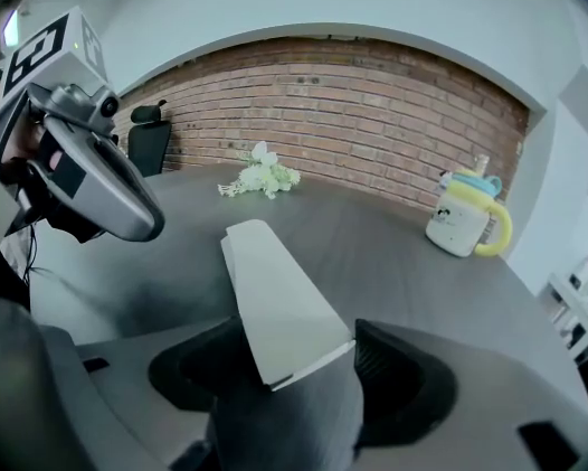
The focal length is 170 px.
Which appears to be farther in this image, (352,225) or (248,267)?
(352,225)

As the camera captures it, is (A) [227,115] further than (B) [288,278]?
Yes

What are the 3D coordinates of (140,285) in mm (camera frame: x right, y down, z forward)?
(-148, 47, 126)

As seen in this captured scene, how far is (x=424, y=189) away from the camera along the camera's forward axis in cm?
64.2

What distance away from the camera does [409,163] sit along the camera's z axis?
627 mm

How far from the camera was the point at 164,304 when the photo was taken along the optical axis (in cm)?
11.7

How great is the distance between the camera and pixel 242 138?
855 mm

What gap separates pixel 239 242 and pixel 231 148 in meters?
0.954

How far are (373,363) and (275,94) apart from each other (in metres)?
0.997

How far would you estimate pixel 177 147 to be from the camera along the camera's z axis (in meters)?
1.043

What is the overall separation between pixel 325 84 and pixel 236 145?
57.2cm

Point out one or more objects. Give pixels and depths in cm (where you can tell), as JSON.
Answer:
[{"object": "case", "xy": [277, 304], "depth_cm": 11.9}, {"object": "yellow handle", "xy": [505, 229]}]

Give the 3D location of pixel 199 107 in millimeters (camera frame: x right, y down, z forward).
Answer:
(-604, -821, 857)

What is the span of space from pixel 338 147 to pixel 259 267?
2.490ft

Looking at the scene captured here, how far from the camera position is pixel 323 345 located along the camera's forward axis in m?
0.100

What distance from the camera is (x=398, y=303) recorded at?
15.5 cm

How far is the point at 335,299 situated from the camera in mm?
154

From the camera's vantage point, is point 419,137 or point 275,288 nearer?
point 275,288
